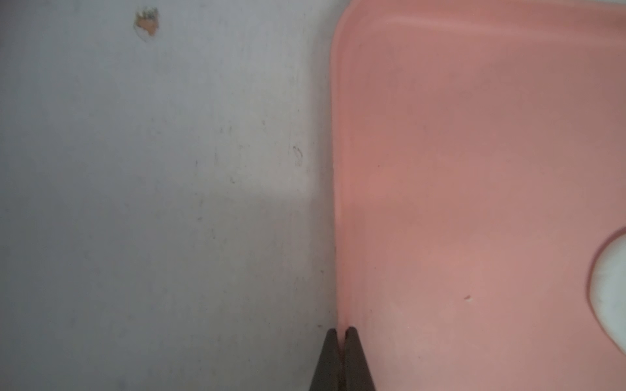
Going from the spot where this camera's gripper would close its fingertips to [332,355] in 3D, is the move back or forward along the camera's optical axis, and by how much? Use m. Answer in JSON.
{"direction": "back", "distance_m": 0.020}

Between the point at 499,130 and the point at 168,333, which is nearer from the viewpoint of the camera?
the point at 168,333

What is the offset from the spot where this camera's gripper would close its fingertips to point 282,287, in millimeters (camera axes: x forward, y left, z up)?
(2, 19, 16)

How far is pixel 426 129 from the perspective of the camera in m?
0.11

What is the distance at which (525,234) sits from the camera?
11.2 cm

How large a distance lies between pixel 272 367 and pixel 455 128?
13.8 cm

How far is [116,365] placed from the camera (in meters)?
0.09

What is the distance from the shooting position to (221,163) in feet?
0.32

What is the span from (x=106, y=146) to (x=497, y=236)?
182 mm

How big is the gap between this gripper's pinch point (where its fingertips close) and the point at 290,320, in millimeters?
15

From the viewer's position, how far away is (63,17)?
3.53 inches

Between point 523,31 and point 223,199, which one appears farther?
point 523,31

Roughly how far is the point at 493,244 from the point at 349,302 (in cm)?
7.7

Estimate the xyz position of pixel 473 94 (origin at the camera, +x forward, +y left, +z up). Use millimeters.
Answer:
(114, -77, 53)

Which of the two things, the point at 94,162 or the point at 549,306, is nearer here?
the point at 94,162

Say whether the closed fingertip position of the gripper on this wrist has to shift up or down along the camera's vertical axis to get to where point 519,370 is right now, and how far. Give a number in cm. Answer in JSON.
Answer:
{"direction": "down", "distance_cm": 2.5}

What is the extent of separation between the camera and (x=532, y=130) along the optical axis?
0.380 ft

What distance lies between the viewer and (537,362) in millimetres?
107

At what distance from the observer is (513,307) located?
0.11 meters

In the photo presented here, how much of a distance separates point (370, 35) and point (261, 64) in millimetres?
56

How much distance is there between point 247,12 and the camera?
0.326 feet

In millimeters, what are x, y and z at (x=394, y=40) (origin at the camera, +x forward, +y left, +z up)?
(110, -35, 77)

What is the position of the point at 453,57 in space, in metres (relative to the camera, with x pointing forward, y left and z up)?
(0.113, -0.067, 0.071)

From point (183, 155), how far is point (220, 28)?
5.6 centimetres

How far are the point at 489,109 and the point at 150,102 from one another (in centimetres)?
16.2
